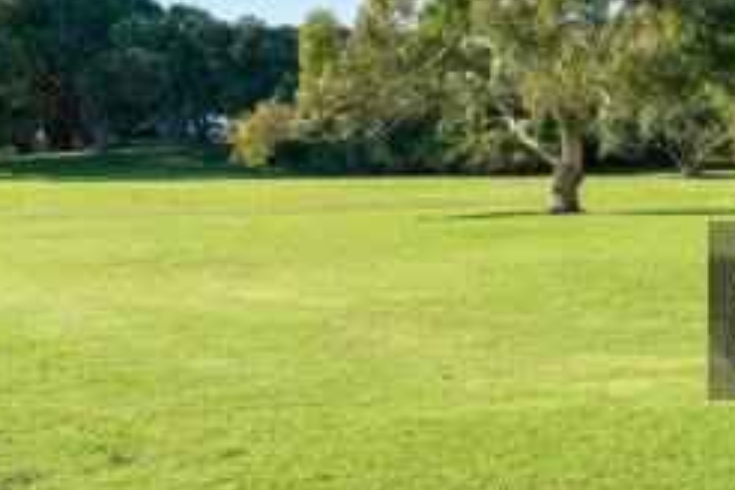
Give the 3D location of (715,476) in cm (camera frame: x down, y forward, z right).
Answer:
(132, 738, 198)

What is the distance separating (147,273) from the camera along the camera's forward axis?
20.4 m

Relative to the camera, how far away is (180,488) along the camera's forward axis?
7.58m

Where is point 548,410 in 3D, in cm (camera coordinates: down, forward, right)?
(118, 940, 130)

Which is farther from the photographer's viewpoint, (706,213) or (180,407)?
(706,213)

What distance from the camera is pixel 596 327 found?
13.8 metres

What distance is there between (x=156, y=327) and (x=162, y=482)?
690 cm

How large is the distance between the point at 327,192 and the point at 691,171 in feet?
83.7

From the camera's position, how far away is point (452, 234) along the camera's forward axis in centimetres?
2805

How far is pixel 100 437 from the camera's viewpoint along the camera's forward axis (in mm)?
8982

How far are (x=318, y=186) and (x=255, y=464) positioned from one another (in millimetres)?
50666

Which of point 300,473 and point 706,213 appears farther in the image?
point 706,213

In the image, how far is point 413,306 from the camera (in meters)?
16.0

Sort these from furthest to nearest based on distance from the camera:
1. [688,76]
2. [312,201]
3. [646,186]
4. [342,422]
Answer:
[646,186]
[312,201]
[688,76]
[342,422]

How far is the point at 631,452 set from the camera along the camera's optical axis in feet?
26.3

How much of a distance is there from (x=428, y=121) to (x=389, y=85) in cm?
4019

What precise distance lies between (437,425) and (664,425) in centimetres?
153

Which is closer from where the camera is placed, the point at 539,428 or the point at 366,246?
the point at 539,428

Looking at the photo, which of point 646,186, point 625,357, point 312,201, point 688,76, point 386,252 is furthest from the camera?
point 646,186

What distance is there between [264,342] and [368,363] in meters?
1.73

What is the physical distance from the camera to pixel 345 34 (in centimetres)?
3819

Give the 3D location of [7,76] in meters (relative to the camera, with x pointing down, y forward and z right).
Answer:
(-10.39, 82.08, -21.66)

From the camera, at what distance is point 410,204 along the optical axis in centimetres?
4176
